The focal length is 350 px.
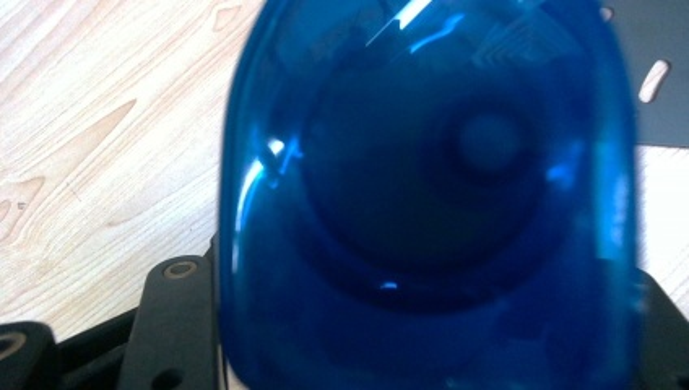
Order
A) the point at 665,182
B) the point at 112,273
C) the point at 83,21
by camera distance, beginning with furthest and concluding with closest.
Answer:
the point at 83,21 > the point at 112,273 > the point at 665,182

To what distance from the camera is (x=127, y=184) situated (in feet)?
0.668

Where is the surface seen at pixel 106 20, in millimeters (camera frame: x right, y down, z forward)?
(-148, -109, 218)

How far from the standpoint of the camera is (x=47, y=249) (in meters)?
0.203

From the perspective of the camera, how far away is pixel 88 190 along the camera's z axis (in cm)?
20.5

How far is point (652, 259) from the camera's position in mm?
174

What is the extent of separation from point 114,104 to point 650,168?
300 millimetres

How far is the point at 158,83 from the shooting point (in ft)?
0.688

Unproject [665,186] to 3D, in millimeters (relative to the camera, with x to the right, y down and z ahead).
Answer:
(163, -4, 177)

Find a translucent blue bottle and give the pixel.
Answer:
(423, 187)

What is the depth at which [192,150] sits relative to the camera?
0.203m

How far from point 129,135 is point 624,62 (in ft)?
0.916

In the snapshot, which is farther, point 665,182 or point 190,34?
point 190,34

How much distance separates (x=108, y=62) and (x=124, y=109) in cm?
3.4

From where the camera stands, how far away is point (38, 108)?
215mm

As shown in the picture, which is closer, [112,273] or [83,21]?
[112,273]

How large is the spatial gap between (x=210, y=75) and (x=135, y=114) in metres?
0.051

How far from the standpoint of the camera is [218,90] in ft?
0.675
